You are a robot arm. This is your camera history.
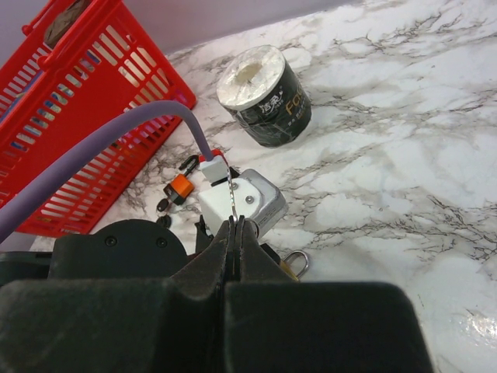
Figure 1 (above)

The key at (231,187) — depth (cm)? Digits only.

22.2

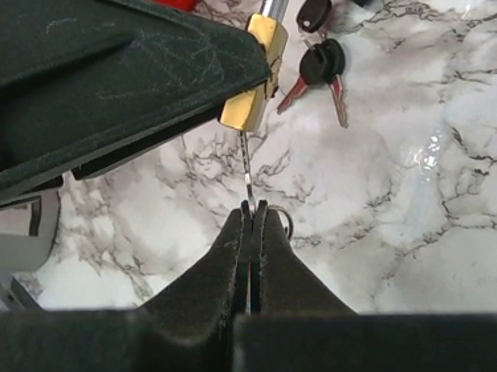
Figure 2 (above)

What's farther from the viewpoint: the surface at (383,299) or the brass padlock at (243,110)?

surface at (383,299)

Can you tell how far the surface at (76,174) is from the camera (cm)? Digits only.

18.3

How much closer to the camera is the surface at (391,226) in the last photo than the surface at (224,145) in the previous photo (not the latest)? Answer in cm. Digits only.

25.7

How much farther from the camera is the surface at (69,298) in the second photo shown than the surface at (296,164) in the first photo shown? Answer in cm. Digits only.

8.9

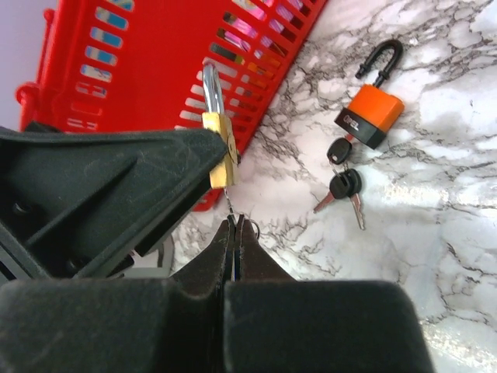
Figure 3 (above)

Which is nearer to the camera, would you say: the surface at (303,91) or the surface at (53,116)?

surface at (53,116)

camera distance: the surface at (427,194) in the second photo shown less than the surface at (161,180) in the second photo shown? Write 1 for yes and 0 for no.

1

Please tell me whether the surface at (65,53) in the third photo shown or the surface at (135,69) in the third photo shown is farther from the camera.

surface at (135,69) in the third photo shown

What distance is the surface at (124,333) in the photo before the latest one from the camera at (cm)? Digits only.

3.8

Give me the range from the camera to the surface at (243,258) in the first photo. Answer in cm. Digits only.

9.6

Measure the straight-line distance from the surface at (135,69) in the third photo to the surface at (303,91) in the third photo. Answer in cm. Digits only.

17.8

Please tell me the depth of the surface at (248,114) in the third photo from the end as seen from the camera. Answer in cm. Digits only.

39.0

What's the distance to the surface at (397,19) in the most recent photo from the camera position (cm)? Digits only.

26.4

